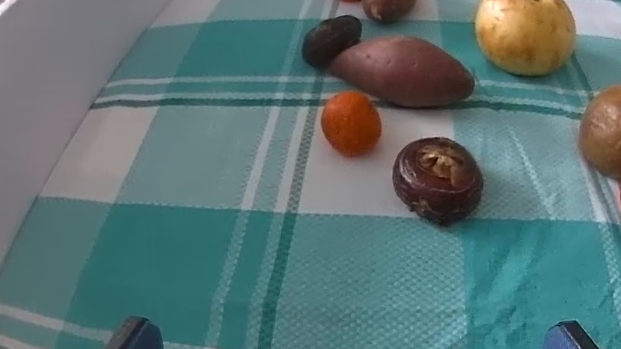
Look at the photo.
Would sliding the dark round fruit at pixel <436, 181> a little rightward in the image bring it nearer to the small dark fruit at pixel <331, 39>? Answer: no
With x counting up from the image's left edge, would assigning the small dark fruit at pixel <331, 39>'s x to the dark round fruit at pixel <436, 181> by mistake give an x that is too large or too small? Answer: too small
